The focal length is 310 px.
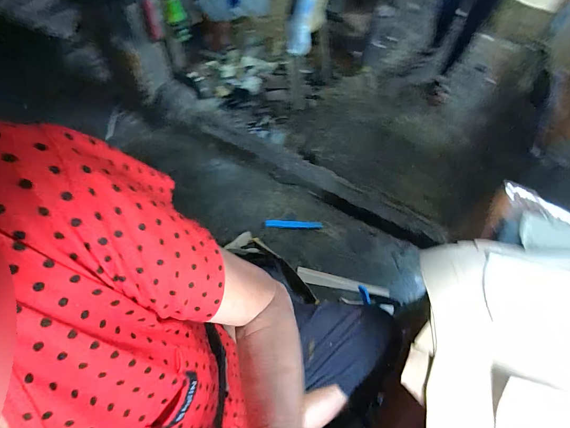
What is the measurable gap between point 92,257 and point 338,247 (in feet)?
3.221

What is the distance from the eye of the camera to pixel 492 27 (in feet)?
6.400

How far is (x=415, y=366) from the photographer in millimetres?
350

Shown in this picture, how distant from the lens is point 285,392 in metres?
0.234

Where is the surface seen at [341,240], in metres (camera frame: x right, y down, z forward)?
(0.209, 0.098, 1.108)

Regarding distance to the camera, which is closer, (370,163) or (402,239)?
(402,239)

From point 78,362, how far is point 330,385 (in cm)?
37.7

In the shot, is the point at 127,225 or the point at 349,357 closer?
the point at 127,225

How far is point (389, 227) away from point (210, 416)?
98.3 cm

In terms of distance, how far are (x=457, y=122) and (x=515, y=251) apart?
1.364 meters

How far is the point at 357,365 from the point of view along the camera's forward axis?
44.7cm

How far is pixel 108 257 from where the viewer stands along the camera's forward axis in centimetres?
17.1

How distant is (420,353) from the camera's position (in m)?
0.356

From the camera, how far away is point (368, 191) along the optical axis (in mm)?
1165

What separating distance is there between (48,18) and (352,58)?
1412mm

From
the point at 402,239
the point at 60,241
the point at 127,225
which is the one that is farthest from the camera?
the point at 402,239

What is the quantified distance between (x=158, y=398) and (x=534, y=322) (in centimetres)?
41.7

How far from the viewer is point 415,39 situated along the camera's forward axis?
1.929 metres

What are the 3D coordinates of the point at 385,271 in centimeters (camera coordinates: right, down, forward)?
(34.6, 19.7, 103.4)

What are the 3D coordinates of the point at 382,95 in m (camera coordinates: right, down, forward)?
(0.548, -0.664, 1.731)

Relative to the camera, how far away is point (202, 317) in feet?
0.795

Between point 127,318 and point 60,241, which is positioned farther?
point 127,318

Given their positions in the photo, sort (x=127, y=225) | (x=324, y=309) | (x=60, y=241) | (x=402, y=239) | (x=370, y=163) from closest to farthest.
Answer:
(x=60, y=241) → (x=127, y=225) → (x=324, y=309) → (x=402, y=239) → (x=370, y=163)
